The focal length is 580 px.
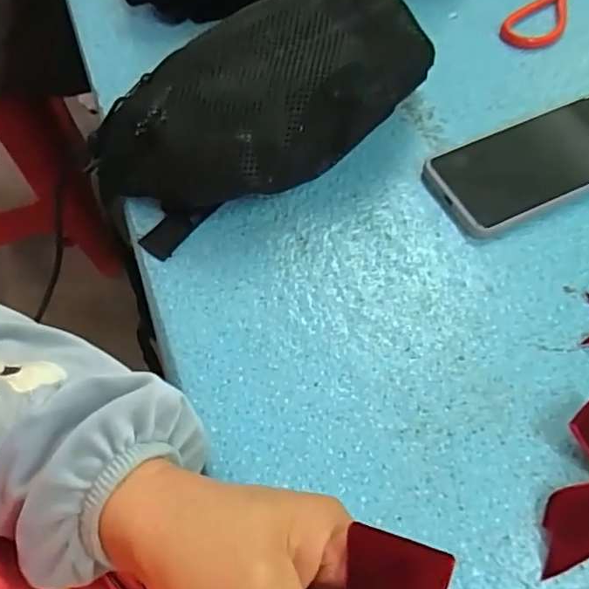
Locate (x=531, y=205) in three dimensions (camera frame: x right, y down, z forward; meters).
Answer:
(0.168, -0.063, 0.417)

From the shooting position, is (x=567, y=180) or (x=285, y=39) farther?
(x=567, y=180)

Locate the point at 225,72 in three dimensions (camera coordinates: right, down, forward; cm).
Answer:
(-4.5, -14.2, 37.9)

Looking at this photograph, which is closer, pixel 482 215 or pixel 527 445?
pixel 527 445

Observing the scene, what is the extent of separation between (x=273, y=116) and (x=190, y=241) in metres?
0.103

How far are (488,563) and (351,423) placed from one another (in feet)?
0.343

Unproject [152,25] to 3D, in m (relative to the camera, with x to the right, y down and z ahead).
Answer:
(-0.127, -0.239, 0.526)

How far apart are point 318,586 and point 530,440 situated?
0.182 meters

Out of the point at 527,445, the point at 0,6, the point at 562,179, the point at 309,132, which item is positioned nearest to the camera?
the point at 527,445

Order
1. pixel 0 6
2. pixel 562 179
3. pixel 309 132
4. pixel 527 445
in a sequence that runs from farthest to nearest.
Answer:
1. pixel 0 6
2. pixel 562 179
3. pixel 309 132
4. pixel 527 445

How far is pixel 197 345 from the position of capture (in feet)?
1.200

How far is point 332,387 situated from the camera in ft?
1.168

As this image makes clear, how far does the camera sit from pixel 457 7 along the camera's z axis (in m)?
0.548

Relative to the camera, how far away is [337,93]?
0.376 m

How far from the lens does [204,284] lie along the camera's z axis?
39.1 cm

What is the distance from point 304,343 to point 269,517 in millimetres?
167

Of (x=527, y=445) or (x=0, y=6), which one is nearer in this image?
(x=527, y=445)

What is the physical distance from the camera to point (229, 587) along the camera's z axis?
19.7 cm

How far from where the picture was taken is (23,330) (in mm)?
295

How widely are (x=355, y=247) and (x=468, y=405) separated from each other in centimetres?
13.4

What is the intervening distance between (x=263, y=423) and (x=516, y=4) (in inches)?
18.17

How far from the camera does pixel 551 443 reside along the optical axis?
33.9 cm

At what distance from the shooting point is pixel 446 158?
441 millimetres
